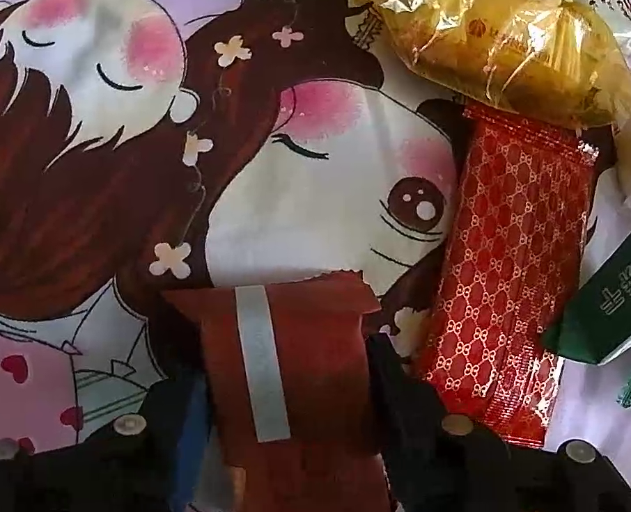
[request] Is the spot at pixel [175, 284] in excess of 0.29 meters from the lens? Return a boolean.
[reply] False
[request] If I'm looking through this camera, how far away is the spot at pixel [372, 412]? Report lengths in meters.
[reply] Its depth is about 0.100 meters.
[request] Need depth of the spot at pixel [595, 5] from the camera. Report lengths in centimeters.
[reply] Depth: 16.1 centimeters.
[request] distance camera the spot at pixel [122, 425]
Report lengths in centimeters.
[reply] 7.6 centimeters, roughly.
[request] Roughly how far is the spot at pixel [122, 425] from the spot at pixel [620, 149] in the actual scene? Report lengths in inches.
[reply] Around 8.1 inches.
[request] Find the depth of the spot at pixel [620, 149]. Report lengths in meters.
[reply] It's roughly 0.149 meters from the lens.
